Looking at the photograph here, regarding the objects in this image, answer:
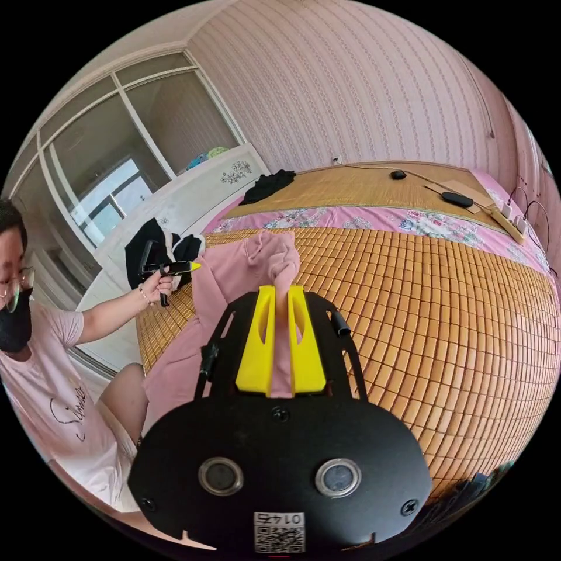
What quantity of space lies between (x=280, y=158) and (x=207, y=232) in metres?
1.13

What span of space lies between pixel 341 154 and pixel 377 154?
315 millimetres

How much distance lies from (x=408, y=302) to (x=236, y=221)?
1.09m

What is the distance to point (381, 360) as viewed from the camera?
0.24m

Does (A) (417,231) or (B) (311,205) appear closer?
(A) (417,231)

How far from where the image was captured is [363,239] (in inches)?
17.51

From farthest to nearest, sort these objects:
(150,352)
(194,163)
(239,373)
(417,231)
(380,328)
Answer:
(194,163)
(150,352)
(417,231)
(380,328)
(239,373)

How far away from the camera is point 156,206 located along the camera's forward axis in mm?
990

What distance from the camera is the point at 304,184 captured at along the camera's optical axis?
3.463 ft

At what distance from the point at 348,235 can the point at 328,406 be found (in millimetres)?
526

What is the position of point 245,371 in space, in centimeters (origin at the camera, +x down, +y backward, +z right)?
(3.6, -6.3, -1.5)

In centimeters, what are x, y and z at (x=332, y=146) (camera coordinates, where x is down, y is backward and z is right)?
(-122.3, -109.0, 45.2)

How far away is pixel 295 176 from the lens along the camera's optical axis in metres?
1.33

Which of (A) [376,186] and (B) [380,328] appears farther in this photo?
(A) [376,186]

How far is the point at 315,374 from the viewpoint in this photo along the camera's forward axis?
62 millimetres

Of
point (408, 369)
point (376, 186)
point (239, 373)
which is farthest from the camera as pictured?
point (376, 186)

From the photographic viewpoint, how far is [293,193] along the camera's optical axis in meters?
0.99

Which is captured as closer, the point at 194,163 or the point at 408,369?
the point at 408,369

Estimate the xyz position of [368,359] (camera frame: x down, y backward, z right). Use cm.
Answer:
(12.9, -24.8, 15.3)

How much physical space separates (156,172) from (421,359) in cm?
189.1

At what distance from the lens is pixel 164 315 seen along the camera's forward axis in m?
0.62

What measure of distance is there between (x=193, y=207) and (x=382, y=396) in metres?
1.59

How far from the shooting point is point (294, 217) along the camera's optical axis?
28.84 inches
